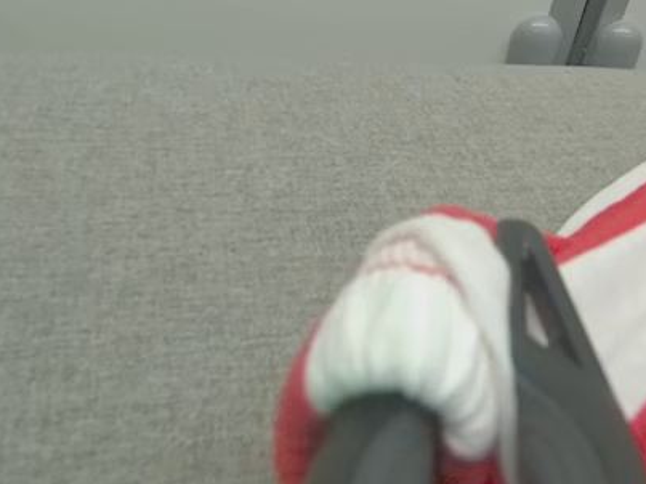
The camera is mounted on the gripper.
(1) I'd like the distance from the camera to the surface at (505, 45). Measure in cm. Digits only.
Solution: 56.5
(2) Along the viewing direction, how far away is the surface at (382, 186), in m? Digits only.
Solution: 0.211
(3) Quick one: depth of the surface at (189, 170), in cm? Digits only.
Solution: 21.1
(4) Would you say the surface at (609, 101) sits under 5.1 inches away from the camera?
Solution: no
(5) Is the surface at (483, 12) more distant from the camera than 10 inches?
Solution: yes
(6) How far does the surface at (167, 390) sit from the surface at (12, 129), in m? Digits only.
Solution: 0.098
